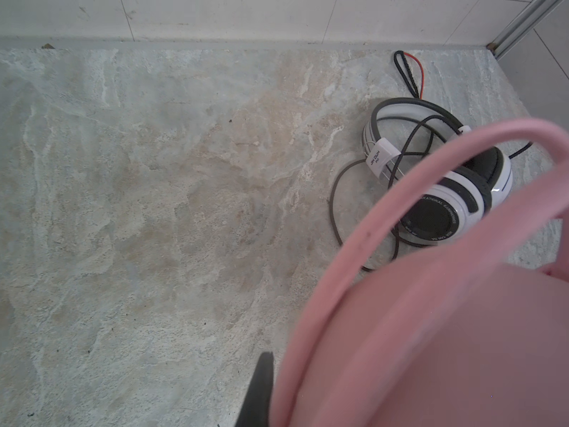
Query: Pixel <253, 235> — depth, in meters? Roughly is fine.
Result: 0.30 meters
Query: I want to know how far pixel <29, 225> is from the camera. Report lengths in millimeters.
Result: 244 millimeters
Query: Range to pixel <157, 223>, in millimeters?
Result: 277 millimeters
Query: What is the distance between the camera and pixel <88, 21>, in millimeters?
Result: 346 millimeters
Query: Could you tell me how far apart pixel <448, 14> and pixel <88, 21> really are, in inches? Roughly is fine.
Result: 25 inches
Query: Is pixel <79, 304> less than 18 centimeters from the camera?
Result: No
